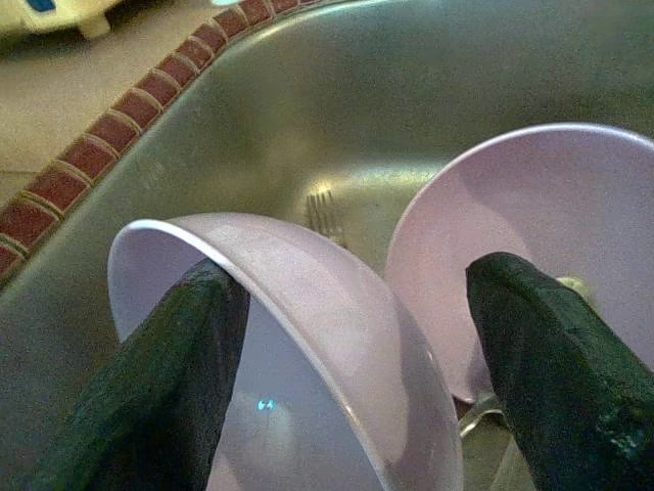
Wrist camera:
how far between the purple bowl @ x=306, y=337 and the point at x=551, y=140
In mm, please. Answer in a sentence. The Euclidean distance from the purple bowl @ x=306, y=337 to the point at x=551, y=140 measures 160 mm.
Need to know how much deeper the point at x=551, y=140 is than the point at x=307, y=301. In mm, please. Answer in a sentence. Measured from the camera, the point at x=551, y=140 sits behind the point at x=307, y=301 by 98 mm.
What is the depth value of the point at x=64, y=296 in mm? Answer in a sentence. The z-distance from the camera to the point at x=64, y=296 is 166 mm.
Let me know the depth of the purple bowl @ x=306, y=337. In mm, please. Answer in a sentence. The estimated depth of the purple bowl @ x=306, y=337 from the camera is 73 mm.
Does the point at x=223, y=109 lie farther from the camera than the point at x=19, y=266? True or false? True.
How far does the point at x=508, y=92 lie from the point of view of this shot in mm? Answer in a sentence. The point at x=508, y=92 lies at roughly 253 mm from the camera.
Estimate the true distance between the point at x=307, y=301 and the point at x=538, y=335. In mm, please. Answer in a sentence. As the crow flies, the point at x=307, y=301 to the point at x=538, y=335 is 42 mm.
